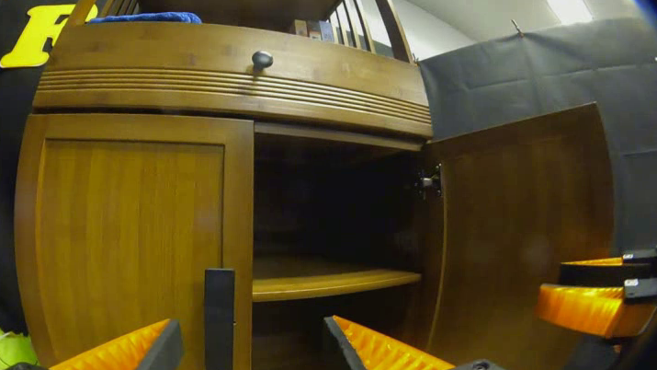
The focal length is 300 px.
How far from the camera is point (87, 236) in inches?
8.77

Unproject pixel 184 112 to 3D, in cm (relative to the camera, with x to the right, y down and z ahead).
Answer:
(-15.8, -9.4, 29.1)

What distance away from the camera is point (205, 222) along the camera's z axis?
0.941ft

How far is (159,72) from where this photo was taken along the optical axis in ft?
0.912

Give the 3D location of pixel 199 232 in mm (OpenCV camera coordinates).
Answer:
(-133, 58, 283)

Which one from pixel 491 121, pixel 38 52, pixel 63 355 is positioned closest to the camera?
pixel 63 355

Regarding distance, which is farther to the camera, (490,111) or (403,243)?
(490,111)

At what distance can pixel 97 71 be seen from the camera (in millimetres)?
242

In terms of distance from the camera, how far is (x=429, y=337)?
1.274 feet

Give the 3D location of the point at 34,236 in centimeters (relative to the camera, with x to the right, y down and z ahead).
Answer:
(-29.7, 6.4, 18.5)

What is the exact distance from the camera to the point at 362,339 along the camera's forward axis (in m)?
0.122

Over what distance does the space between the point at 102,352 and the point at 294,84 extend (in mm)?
362

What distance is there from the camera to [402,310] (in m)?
0.457

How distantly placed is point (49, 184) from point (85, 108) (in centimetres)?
10.8

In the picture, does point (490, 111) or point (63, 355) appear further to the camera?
point (490, 111)

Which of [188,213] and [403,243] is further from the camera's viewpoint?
[403,243]

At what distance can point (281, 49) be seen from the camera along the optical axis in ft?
1.174

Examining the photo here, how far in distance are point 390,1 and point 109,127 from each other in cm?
63.4

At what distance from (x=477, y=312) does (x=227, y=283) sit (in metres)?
0.328

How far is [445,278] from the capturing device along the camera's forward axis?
0.391 m

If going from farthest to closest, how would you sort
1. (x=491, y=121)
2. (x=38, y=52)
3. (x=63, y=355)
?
(x=491, y=121)
(x=38, y=52)
(x=63, y=355)

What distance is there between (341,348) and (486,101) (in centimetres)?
136.3

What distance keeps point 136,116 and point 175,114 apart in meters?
0.046
